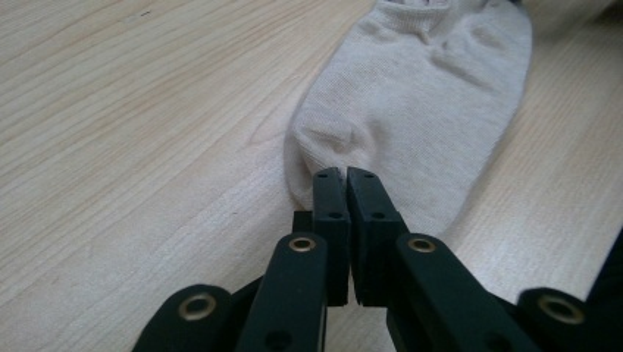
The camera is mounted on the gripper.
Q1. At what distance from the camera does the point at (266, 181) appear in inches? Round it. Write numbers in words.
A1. Five inches.

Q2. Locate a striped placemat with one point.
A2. No striped placemat in this image.

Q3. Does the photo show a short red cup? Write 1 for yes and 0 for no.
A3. 0

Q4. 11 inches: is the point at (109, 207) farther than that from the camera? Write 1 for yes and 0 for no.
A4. 0

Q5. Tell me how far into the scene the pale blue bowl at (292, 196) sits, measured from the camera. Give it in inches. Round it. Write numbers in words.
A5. Not visible.

